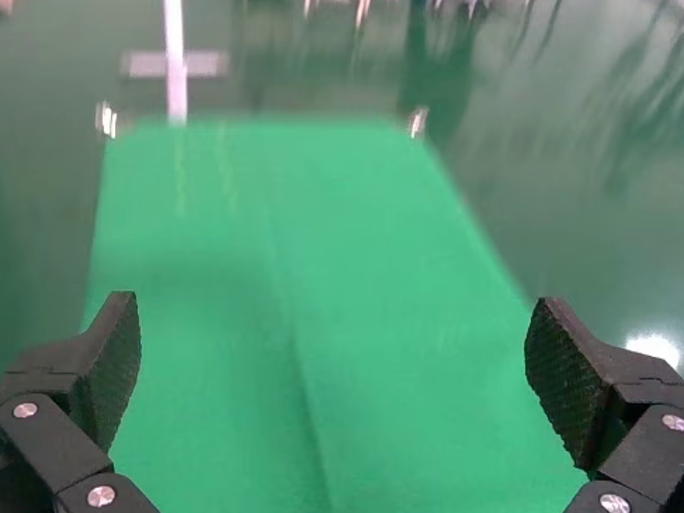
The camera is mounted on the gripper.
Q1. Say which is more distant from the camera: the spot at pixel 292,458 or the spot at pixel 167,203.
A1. the spot at pixel 167,203

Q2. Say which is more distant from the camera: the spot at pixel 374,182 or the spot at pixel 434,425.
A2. the spot at pixel 374,182

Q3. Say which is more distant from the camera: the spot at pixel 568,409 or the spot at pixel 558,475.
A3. the spot at pixel 558,475

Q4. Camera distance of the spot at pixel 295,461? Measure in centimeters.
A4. 63.0 centimetres

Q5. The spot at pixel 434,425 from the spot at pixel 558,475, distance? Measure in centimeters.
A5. 13.3 centimetres

